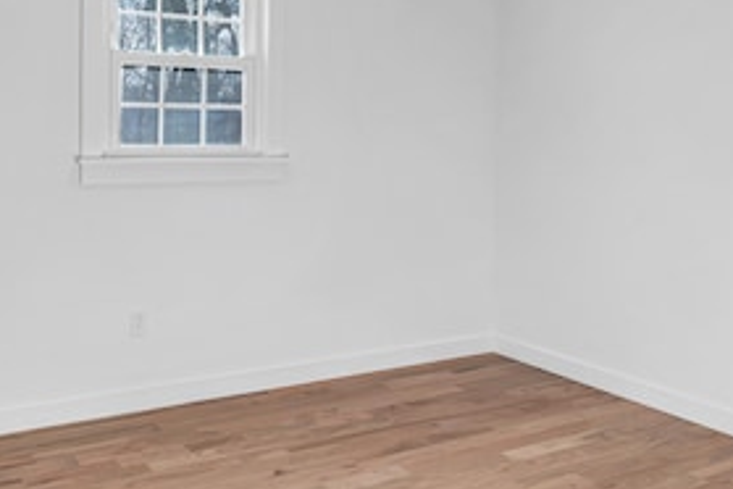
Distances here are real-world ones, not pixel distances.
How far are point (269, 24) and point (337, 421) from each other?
75.4 inches

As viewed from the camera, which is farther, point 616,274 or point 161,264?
point 616,274

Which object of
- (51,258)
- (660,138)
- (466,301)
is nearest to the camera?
(51,258)

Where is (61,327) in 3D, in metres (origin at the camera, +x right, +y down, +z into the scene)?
(-1.34, 0.37, 3.41)

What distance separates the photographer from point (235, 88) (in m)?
3.94

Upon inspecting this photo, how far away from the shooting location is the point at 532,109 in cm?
474

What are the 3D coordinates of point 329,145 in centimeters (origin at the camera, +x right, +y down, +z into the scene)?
(-21, -52, 425)

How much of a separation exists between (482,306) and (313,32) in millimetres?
1921

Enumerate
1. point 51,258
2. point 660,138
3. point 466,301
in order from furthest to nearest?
point 466,301, point 660,138, point 51,258

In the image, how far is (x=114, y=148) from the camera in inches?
138

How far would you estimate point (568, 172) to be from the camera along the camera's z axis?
4.57 meters

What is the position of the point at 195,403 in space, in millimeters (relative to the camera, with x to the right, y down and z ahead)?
(-827, 756, 3856)

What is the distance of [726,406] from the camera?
3974 mm

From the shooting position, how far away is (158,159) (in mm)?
3617

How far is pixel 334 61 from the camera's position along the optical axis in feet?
13.9

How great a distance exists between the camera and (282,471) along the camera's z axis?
3.17 m

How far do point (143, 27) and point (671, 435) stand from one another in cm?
294

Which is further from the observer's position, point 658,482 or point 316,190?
point 316,190

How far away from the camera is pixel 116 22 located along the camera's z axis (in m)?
3.50

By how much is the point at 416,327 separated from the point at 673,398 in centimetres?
128

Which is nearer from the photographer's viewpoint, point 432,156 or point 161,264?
point 161,264

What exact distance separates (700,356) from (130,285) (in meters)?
2.59

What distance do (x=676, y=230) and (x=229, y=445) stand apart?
228cm
